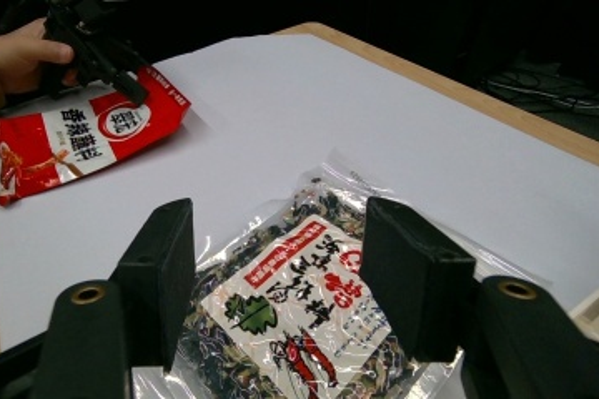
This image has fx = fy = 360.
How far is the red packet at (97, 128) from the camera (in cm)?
36.7
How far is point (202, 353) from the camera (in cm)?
22.4
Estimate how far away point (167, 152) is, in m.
0.393
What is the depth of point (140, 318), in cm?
7.0
